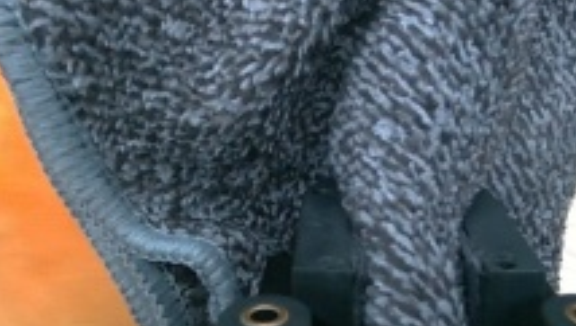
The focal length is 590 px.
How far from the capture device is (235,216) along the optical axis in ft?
0.310

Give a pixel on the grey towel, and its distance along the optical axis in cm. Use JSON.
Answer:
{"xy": [310, 39], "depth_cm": 8.6}

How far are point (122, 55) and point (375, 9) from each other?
0.125 feet

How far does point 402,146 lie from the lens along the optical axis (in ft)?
0.279

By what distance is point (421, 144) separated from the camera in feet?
0.279

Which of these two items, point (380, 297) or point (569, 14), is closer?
point (380, 297)

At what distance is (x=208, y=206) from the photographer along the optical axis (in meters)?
0.093

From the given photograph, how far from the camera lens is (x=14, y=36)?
0.268 ft

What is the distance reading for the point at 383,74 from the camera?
8.7 cm

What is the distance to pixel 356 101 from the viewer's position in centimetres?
8.9

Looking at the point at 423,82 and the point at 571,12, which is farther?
the point at 571,12

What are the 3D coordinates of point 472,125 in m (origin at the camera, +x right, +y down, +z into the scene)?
(0.028, -0.006, 0.087)

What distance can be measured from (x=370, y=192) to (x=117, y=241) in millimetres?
39

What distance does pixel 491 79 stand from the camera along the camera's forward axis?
3.49 inches

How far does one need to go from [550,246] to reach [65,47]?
9.1 centimetres

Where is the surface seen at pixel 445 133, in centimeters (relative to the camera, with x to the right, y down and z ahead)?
(2.3, -0.4, 8.6)
